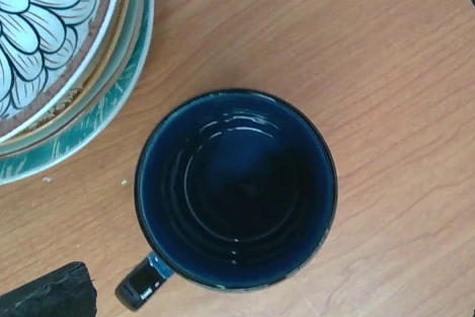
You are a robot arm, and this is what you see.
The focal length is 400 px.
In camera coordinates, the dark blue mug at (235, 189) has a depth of 25.3 cm.
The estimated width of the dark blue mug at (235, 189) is 8.7 cm.
